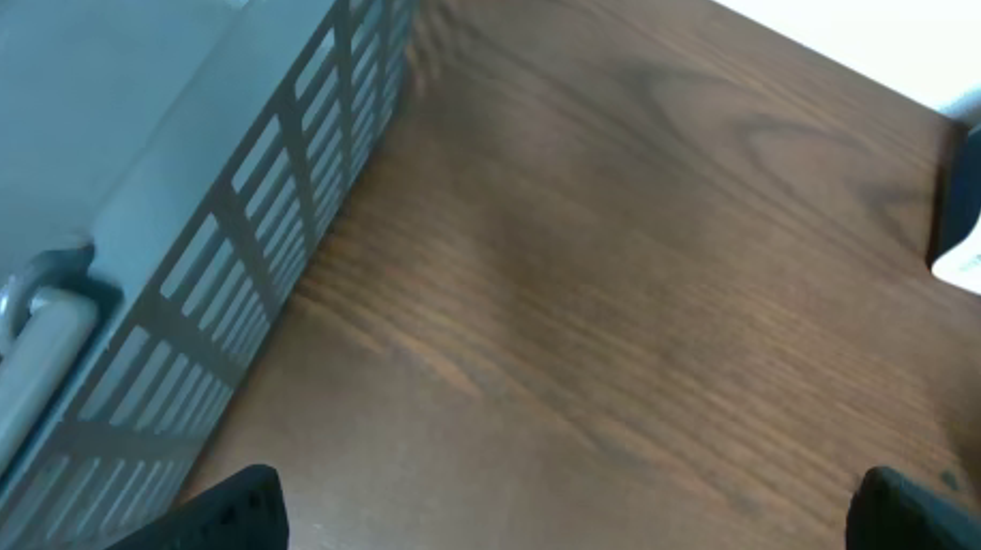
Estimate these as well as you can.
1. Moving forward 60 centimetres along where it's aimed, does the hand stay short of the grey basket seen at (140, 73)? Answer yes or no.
no
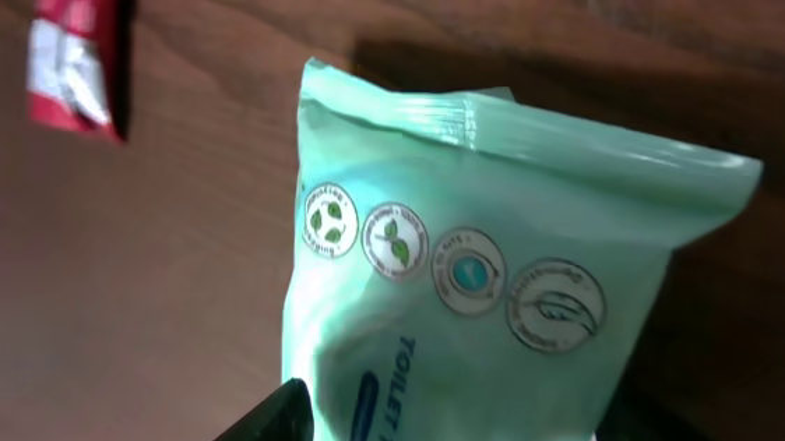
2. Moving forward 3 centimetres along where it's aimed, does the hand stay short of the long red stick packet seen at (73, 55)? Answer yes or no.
yes
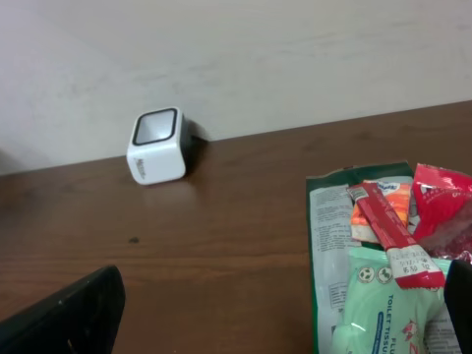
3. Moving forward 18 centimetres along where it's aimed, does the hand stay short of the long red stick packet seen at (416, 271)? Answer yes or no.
no
